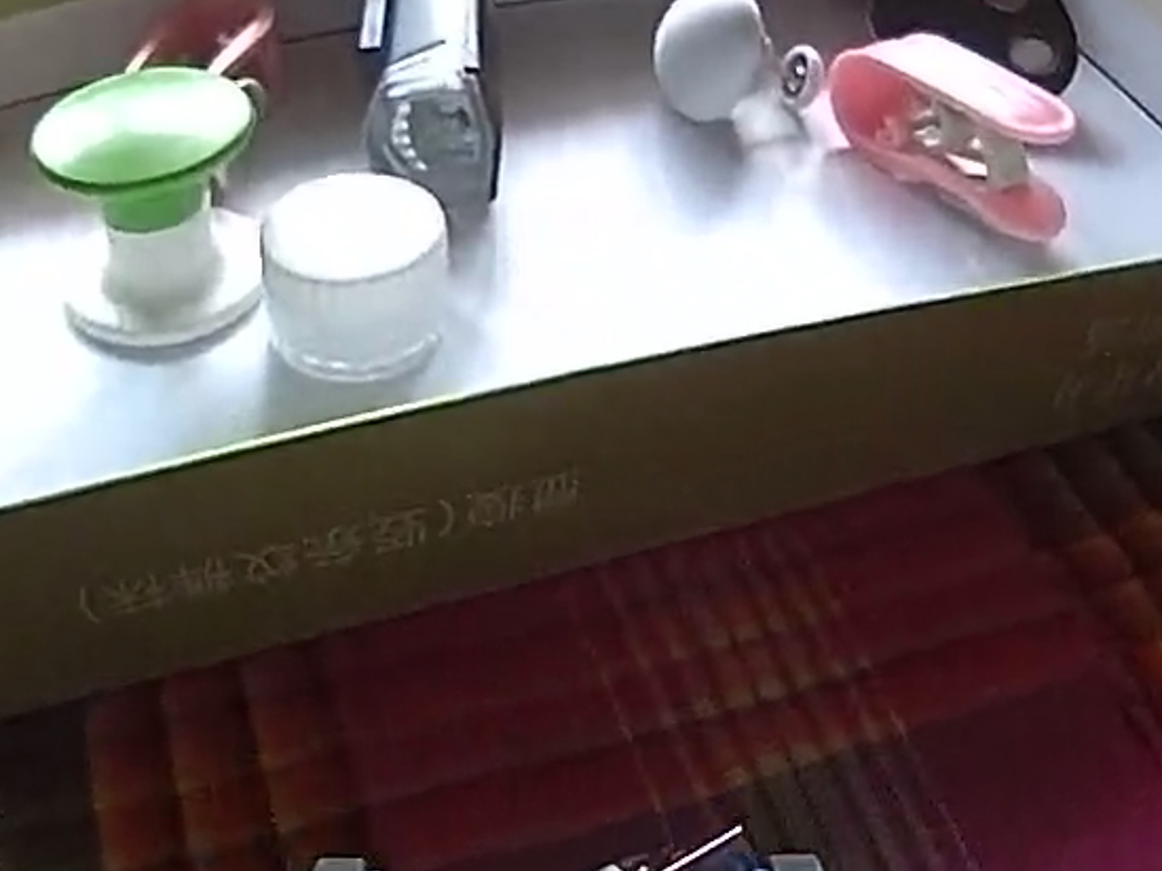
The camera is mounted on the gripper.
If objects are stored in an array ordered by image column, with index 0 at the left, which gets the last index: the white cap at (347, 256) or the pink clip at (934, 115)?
the pink clip

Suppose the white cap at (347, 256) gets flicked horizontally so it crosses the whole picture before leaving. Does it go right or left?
right

